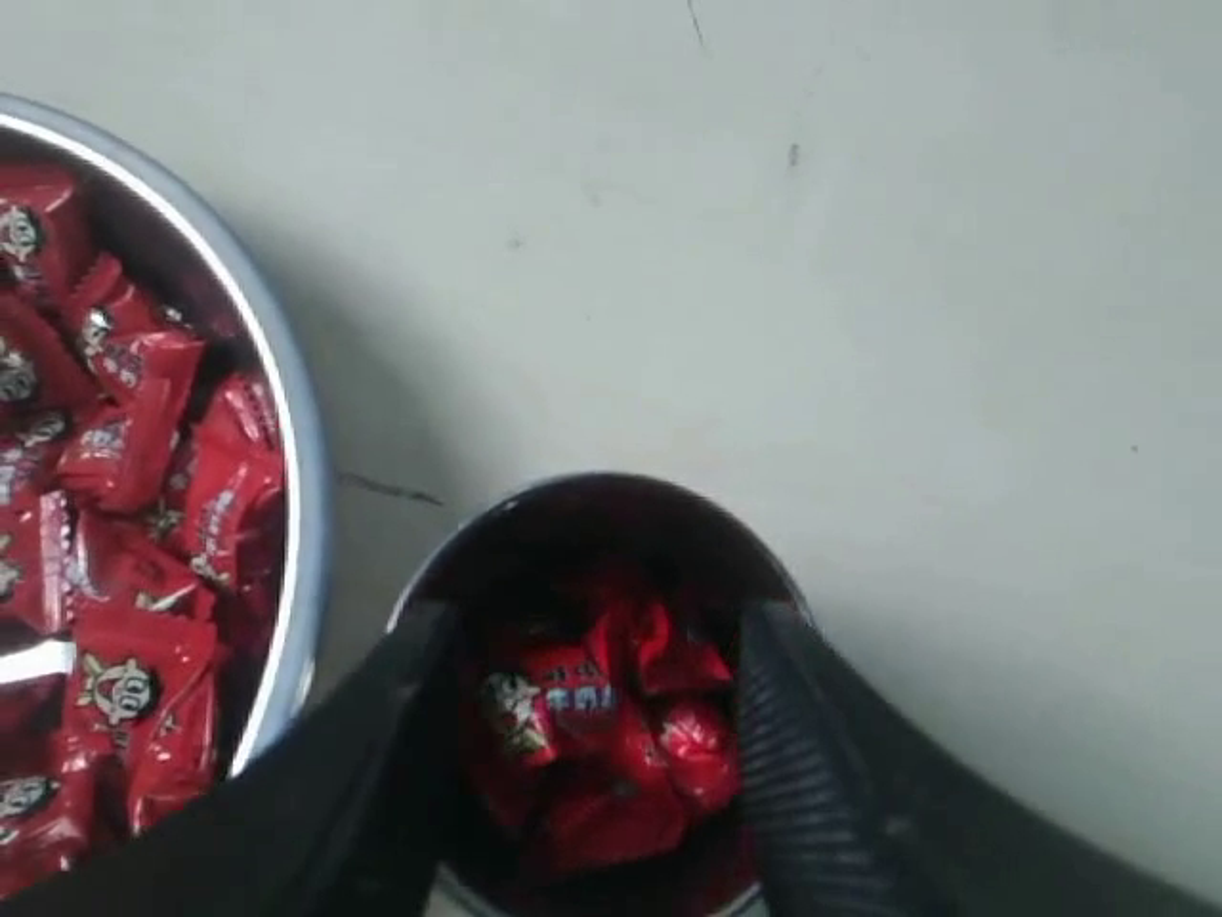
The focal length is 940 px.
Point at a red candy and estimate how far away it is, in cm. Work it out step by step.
Pixel: (44, 234)
Opposite edges: (46, 167), (46, 308)
Apparent size = 308 - 167 = 141 px
True size: about 3.2 cm
Distance from the camera = focal length * true size / apparent size = 940 * 3.2 / 141 = 21.3 cm
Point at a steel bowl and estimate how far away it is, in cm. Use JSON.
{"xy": [149, 218], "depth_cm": 21.2}
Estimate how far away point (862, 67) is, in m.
0.276
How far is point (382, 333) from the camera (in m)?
0.240
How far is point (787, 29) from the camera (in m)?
0.280
